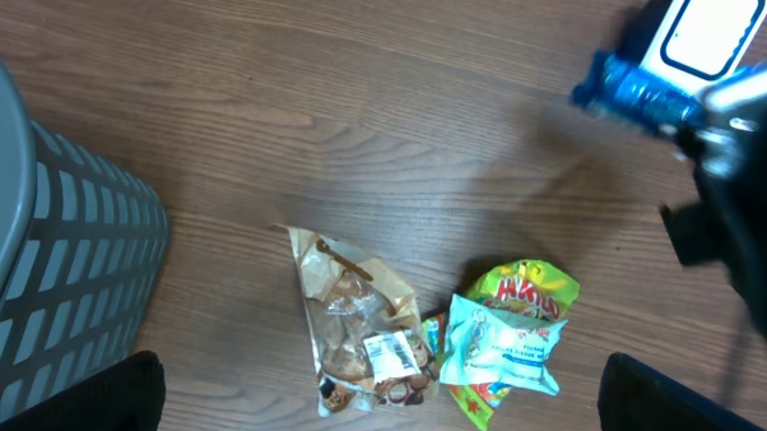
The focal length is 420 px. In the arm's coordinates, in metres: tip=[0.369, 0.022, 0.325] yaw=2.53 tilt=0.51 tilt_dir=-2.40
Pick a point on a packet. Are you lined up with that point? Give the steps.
Packet: pixel (372, 355)
Going straight down, the gripper lands at: (337, 276)
Gap right in the image: about 0.034 m
Gap up in the image: about -0.074 m
Image right, in the arm's axes = (cos(yaw), sin(yaw)) = (cos(2.53), sin(2.53)) = (-0.819, 0.574)
Image up, in the arm's axes = (-sin(yaw), cos(yaw)) = (-0.574, -0.819)
Move = gap right * image right + gap up * image up = 0.034 * (-0.819, 0.574) + (-0.074) * (-0.574, -0.819) = (0.015, 0.080) m
Goal = tip + move = (0.369, 0.022) + (0.015, 0.080) = (0.384, 0.102) m
Length of the move = sqrt(0.015^2 + 0.080^2) = 0.081 m
Lined up (within 0.02 m)? 0.081 >= 0.02, so no
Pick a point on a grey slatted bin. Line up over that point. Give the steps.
Grey slatted bin: pixel (66, 219)
Going straight down, the gripper lands at: (337, 276)
Gap right in the image: about -0.144 m
Gap up in the image: about 0.041 m
Image right, in the arm's axes = (cos(yaw), sin(yaw)) = (cos(2.53), sin(2.53)) = (-0.819, 0.574)
Image up, in the arm's axes = (-sin(yaw), cos(yaw)) = (-0.574, -0.819)
Move = gap right * image right + gap up * image up = -0.144 * (-0.819, 0.574) + 0.041 * (-0.574, -0.819) = (0.094, -0.116) m
Goal = tip + move = (0.369, 0.022) + (0.094, -0.116) = (0.463, -0.094) m
Length of the move = sqrt(0.094^2 + (-0.116)^2) = 0.149 m
Lined up before the move (within 0.02 m)? 0.149 >= 0.02, so no
